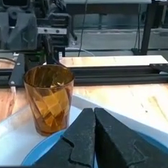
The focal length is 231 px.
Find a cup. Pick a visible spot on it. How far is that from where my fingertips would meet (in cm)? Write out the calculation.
Where the fingertips would meet: at (96, 115), depth ≈ 10.9 cm
Cup: at (49, 99), depth ≈ 38.5 cm
Ahead = object depth - fingertip depth = 38.5 - 10.9 = 27.6 cm
Right of the fingertips ≈ -5.2 cm
Down from the fingertips ≈ 2.0 cm
Total distance = √(ahead² + right² + down²) = √(27.6² + (-5.2)² + 2.0²) = 28.2 cm
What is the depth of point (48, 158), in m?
0.061
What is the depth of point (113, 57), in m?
0.740
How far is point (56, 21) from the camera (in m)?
0.392
